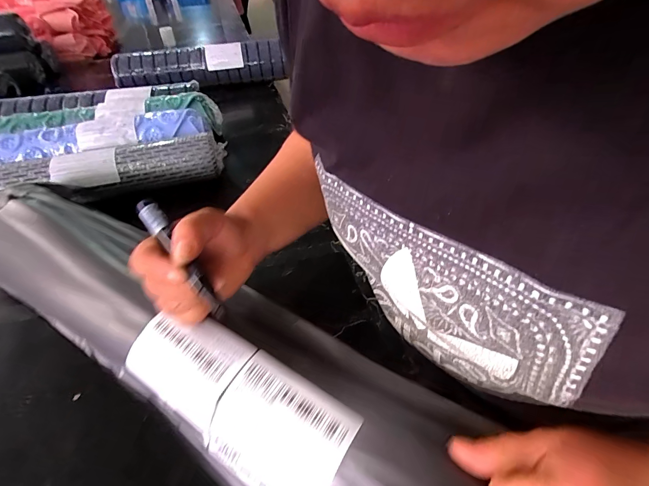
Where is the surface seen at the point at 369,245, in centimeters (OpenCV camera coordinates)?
(3.3, 0.2, 25.5)

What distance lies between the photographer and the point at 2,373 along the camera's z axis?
1.259ft

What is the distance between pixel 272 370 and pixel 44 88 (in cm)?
131.3

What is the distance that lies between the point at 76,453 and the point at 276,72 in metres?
0.96

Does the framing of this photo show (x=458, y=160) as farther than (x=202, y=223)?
No

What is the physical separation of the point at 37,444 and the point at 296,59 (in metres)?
0.42

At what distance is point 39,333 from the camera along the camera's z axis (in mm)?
418

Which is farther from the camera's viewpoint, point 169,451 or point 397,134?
point 169,451

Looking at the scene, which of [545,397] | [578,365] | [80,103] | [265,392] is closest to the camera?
[578,365]

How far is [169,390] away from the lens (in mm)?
289

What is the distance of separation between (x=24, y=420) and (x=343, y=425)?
1.123 ft

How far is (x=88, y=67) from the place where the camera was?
128.6 centimetres

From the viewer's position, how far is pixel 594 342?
0.16 meters

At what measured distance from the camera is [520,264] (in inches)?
6.73

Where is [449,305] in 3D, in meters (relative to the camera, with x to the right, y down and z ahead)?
(0.076, 0.038, 0.211)

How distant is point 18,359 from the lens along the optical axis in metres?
0.40

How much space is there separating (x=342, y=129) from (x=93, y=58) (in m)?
1.53

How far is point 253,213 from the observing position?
346 millimetres

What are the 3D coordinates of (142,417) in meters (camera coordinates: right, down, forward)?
(-0.182, 0.175, 0.344)

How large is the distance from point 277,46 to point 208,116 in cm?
35.5

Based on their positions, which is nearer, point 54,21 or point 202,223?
point 202,223

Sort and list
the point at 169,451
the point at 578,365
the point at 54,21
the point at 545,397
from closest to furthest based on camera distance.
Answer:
the point at 578,365, the point at 545,397, the point at 169,451, the point at 54,21

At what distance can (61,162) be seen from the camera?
1.852 ft
